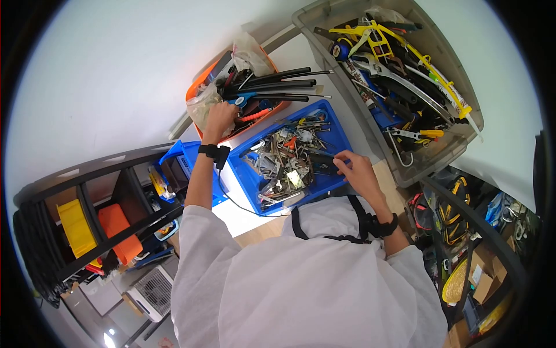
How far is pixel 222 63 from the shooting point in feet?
1.653

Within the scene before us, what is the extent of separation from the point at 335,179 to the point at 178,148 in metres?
0.655

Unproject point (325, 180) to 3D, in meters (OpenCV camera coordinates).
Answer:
(0.191, 0.020, 0.673)

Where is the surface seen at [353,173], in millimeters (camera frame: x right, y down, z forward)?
(175, -5, 377)

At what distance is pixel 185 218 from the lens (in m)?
0.369

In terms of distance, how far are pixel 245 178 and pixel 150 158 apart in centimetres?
70.2

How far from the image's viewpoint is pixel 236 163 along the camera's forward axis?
71.4cm

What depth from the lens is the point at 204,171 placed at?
42.2 cm

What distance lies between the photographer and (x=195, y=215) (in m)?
0.371

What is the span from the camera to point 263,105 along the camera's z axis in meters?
0.529

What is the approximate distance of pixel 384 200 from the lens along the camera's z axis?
1.139 feet

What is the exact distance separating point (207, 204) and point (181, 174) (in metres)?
0.407

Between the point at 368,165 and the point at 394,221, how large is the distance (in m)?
0.145

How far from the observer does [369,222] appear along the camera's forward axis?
1.257ft

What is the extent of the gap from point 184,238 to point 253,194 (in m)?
0.418

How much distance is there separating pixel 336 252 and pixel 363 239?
127 millimetres

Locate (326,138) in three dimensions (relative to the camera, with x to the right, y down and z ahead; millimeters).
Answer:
(186, -137, 626)

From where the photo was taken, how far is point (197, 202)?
396 mm
